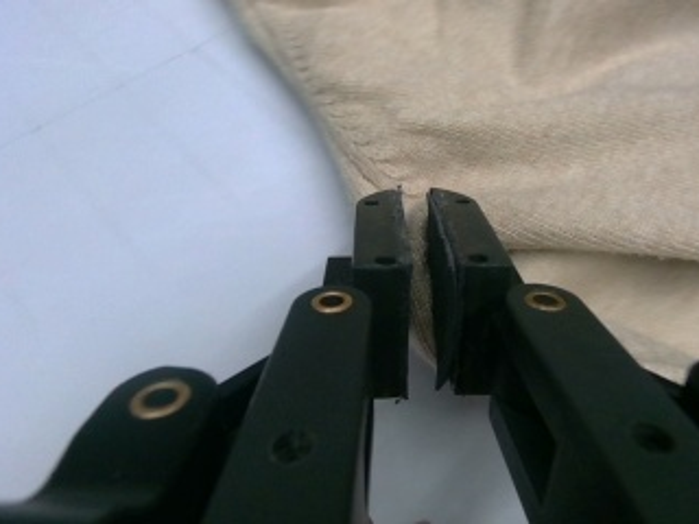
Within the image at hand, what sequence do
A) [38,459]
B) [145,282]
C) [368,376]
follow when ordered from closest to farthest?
[368,376] < [38,459] < [145,282]

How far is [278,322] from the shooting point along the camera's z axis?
0.406 ft

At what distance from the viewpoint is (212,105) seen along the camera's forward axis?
166mm

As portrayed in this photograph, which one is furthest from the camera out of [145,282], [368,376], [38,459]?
[145,282]

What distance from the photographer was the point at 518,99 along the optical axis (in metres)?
0.150

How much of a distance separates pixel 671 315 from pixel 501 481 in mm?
60

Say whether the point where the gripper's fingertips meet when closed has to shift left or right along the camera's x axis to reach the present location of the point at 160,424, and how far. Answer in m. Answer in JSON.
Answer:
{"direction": "left", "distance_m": 0.036}

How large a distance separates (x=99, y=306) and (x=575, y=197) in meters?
0.131

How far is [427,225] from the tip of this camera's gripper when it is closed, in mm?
18

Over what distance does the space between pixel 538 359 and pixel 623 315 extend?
0.213ft

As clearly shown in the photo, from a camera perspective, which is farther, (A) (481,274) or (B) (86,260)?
(B) (86,260)

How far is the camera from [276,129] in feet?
0.522

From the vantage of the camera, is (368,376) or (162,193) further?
(162,193)

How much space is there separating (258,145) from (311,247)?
4.4cm

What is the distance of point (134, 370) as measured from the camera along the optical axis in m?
0.120

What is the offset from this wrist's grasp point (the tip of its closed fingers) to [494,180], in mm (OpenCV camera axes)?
(29, -19, 28)

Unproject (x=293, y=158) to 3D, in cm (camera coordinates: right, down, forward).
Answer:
(-1.7, -3.3, 15.2)

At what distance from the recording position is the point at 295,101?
166mm

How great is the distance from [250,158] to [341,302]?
0.285ft

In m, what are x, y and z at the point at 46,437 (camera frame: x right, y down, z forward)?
(-0.069, 0.040, 0.113)

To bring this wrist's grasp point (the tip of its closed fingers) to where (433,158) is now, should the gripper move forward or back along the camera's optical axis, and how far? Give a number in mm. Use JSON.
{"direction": "forward", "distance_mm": 33}

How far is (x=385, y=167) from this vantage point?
0.457 ft

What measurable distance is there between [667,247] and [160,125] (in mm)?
157

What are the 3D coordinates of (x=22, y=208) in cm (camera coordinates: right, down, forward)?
(-9.7, -1.6, 14.9)

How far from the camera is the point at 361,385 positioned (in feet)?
0.201

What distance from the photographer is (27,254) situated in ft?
0.460

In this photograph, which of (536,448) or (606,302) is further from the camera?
(606,302)
